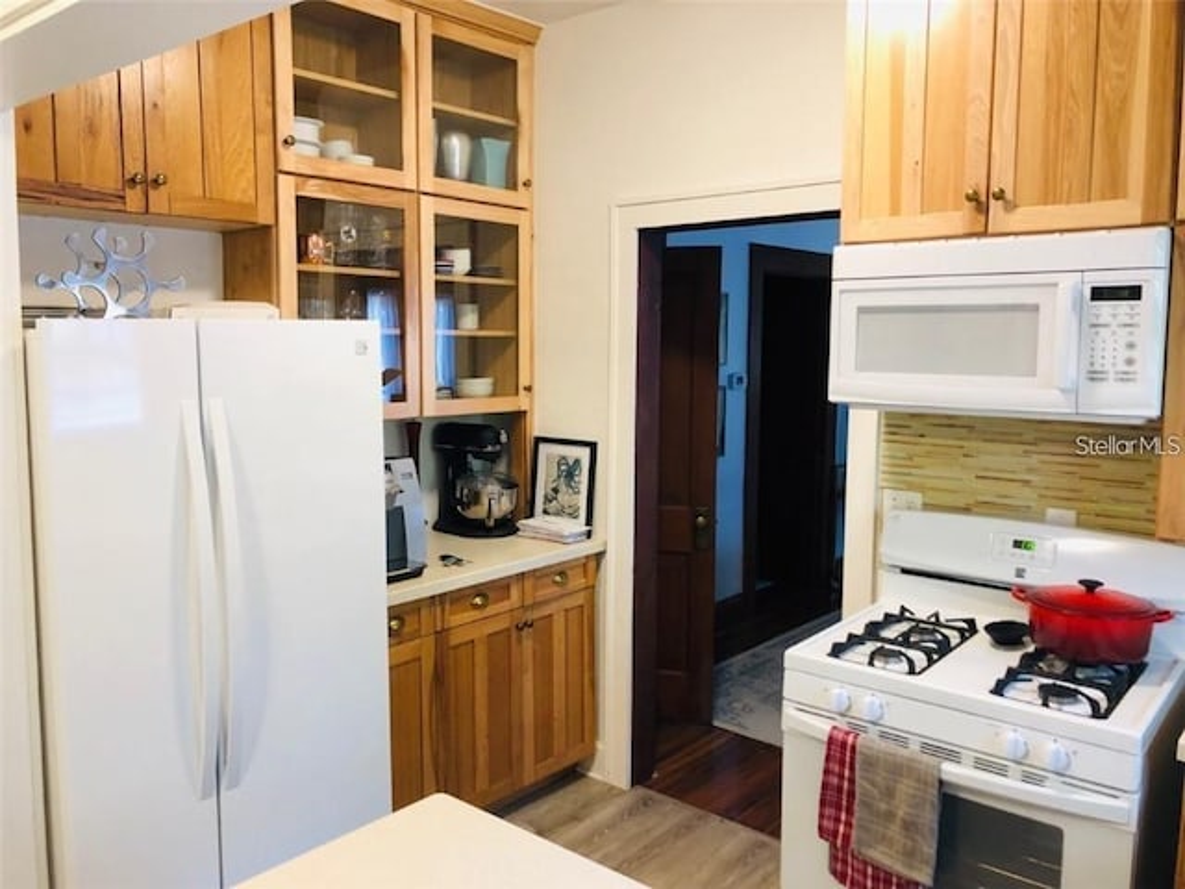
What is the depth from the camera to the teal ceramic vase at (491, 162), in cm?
342.2
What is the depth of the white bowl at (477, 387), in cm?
343.9
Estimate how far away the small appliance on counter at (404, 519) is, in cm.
287.3
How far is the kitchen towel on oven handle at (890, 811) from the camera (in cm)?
193.2
